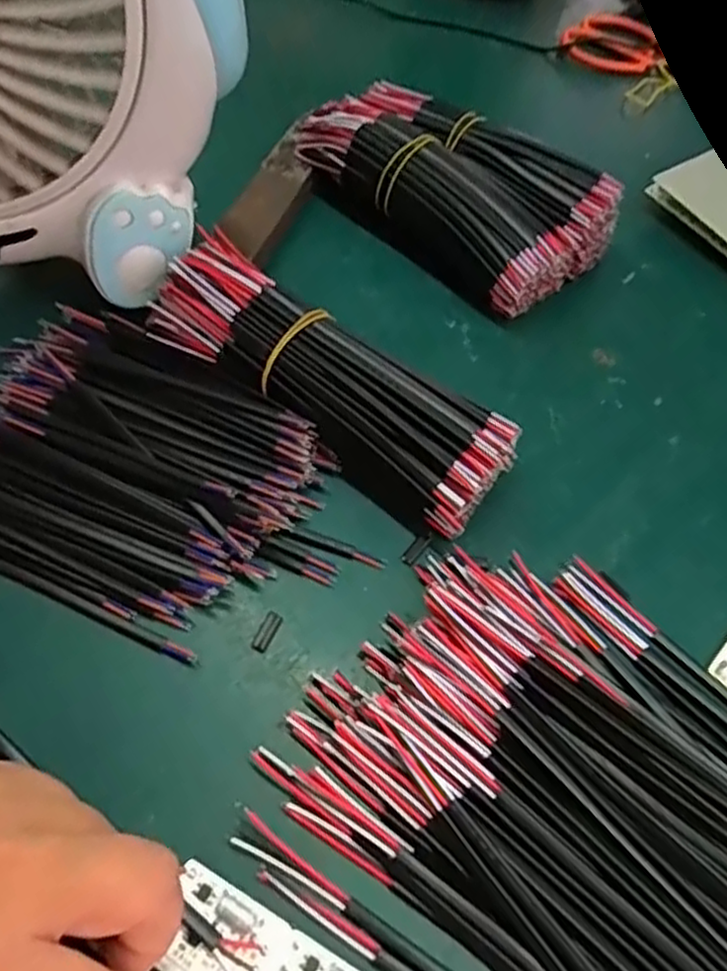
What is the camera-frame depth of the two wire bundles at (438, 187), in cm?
40.9
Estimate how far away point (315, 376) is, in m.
0.30
